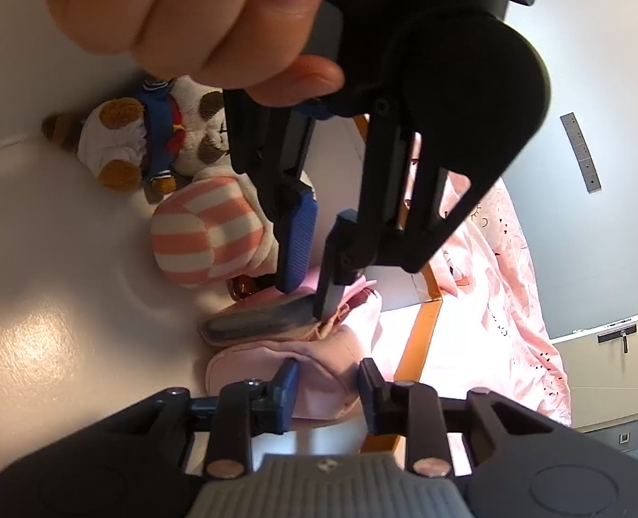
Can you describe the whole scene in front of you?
Soft toys, one of them with pink and white stripes, lie on a pale, shiny surface beside a pink cloth item. A hand holds a black tool with blue tips above them, and black jaws with blue tips reach in from the bottom of the view. Pink patterned fabric and a pale blue-grey wall are visible on the right.
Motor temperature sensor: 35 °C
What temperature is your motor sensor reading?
My motor temperature sensor reads 35 °C.
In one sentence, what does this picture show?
A hand holds a black gripping tool with blue tips over a pink cloth item, with soft toys lying nearby and a second pair of black jaws at the bottom of the view.
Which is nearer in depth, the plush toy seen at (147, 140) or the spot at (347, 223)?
spot at (347, 223)
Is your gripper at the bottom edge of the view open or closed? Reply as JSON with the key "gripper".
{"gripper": "open"}
